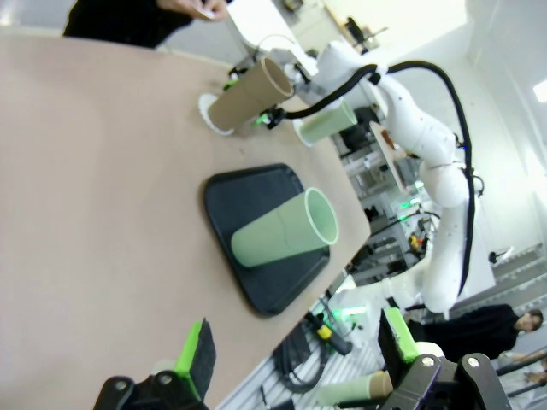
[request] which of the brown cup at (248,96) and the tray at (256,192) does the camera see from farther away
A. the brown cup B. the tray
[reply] B
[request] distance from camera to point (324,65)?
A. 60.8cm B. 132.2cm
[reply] A
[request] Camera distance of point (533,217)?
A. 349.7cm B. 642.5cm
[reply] A
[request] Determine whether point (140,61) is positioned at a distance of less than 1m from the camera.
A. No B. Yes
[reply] B
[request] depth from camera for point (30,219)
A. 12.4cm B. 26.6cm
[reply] B
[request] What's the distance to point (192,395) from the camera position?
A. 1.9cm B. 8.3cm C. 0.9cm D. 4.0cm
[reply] B
